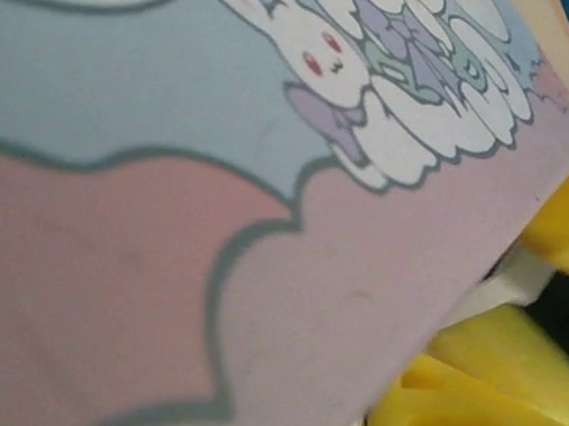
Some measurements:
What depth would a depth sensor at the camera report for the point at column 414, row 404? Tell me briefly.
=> 7.5 centimetres or so.
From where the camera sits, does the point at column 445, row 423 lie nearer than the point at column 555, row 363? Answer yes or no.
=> yes
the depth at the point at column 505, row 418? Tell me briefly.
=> It's roughly 7.1 centimetres from the lens.
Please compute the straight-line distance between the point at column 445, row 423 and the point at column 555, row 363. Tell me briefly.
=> 12.4 centimetres or so.
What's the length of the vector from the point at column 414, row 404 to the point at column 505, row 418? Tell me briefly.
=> 1.1 centimetres or so.
